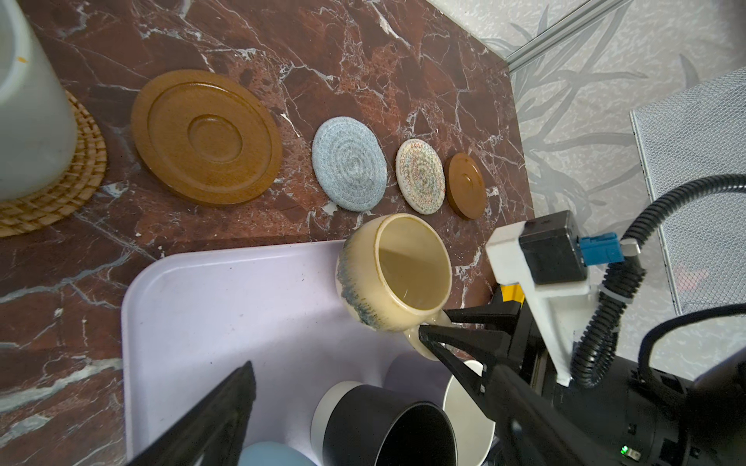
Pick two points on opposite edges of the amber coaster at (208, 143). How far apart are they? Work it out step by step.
Actual size ≈ 10.6 cm
Edges: (164, 183), (248, 91)
Apparent size = sqrt((248 - 164)^2 + (183 - 91)^2) = 125 px
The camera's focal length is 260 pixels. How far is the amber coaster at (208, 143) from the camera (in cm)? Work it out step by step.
Depth = focal length * actual size / apparent size = 260 * 10.6 / 125 = 22.0 cm
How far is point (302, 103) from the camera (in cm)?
29.0
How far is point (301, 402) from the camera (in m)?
0.24
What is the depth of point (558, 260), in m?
0.14
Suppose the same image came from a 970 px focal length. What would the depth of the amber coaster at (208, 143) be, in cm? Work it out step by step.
Depth = focal length * actual size / apparent size = 970 * 10.6 / 125 = 82.3 cm
